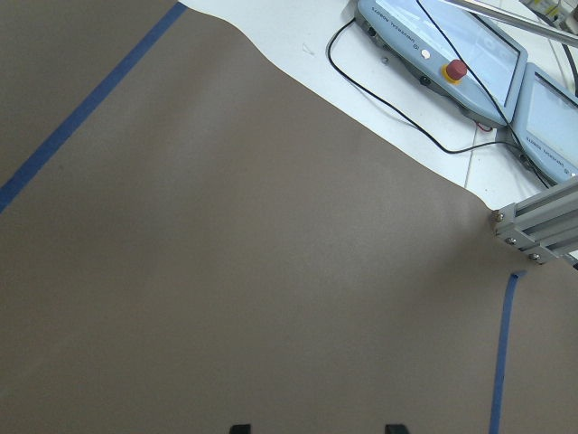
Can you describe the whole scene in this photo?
A mostly bare brown surface fills the view, marked with strips of blue tape on the left and right. At the upper right, two grey-blue devices with flat panels rest on a white surface, with black cables and metal framing nearby. Two small dark tips poke in at the bottom edge.
Between the point at (x=414, y=389) and the point at (x=27, y=342), which is further from where the shot was taken?
the point at (x=414, y=389)
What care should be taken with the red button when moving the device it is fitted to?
Hold the device by its casing and avoid pressing the red button, which looks like an emergency stop.
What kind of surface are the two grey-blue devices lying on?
They are lying on a white surface beside the brown covering.
Could you tell me how far apart the aluminium post seen at (x=542, y=226) and the point at (x=424, y=246) really are (inches)? No need to be exact.
5 inches
What distance is the aluminium post seen at (x=542, y=226) from the camera at (inches)? No need to be exact.
16 inches
